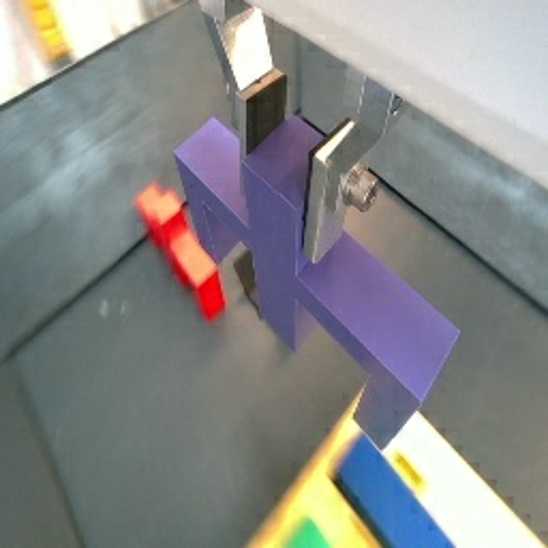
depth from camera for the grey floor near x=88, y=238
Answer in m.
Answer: 0.479m
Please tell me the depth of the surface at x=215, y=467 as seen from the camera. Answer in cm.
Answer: 37.0cm
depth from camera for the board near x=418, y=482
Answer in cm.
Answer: 31.2cm
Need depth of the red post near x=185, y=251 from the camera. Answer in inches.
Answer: 16.5in
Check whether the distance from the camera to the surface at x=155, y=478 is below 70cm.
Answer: yes
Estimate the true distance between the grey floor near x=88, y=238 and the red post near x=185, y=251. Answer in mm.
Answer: 166mm
